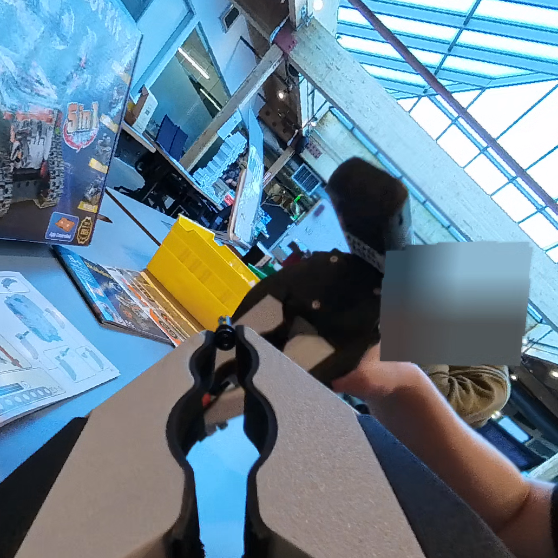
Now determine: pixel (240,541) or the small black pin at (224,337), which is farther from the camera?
Pixel (240,541).
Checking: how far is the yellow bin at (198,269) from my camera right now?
28 in.
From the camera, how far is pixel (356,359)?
11 in.
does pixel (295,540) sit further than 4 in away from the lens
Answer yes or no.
No.
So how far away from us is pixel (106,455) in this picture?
3 in.
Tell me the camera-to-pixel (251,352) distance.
5 in.
